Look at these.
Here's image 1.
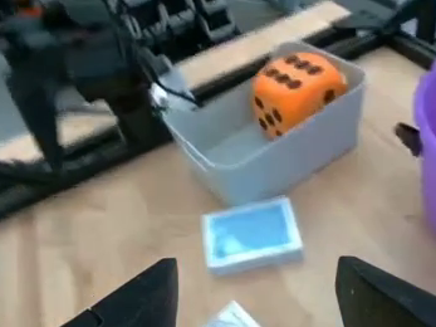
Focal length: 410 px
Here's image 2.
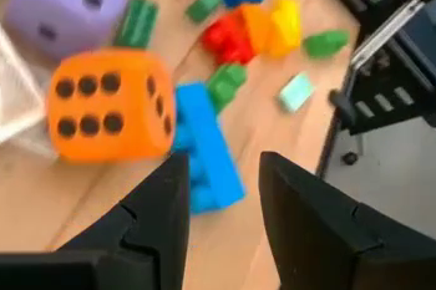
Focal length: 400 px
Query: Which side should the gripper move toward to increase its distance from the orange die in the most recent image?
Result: right
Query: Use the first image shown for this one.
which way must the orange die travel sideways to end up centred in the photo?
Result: left
